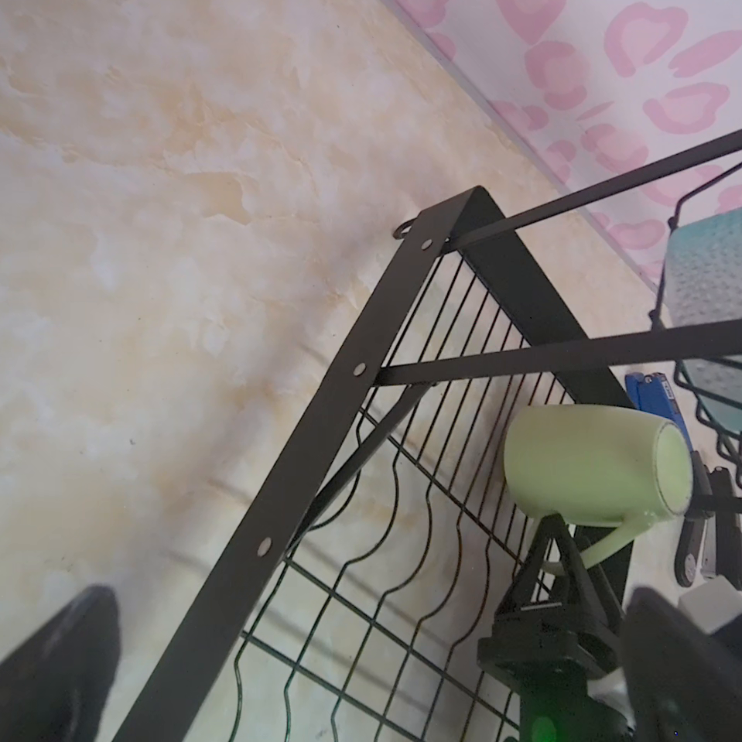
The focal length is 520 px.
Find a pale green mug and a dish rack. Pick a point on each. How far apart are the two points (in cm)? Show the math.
Pale green mug: pixel (597, 464), depth ≈ 34.7 cm
Dish rack: pixel (314, 677), depth ≈ 28.7 cm
Difference across the image ≈ 20.6 cm
Depth difference = 34.7 - 28.7 = 6.0 cm
Total distance = √(difference across the image² + depth difference²) = √(20.6² + 6.0²) = 21.5 cm
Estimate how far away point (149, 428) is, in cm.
26.5
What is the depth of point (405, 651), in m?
0.331
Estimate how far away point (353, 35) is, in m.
0.395
